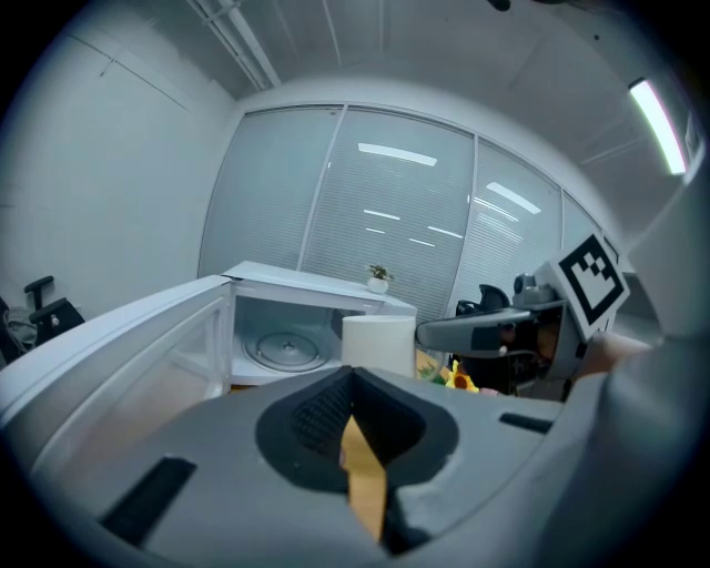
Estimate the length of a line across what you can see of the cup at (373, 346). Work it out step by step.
True span ≈ 7.1 cm
Endpoints: (342, 346), (414, 346)
Span in the image = 414 - 342 = 72 px
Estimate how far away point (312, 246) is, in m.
1.144
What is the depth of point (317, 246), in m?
1.142
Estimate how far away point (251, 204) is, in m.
1.157
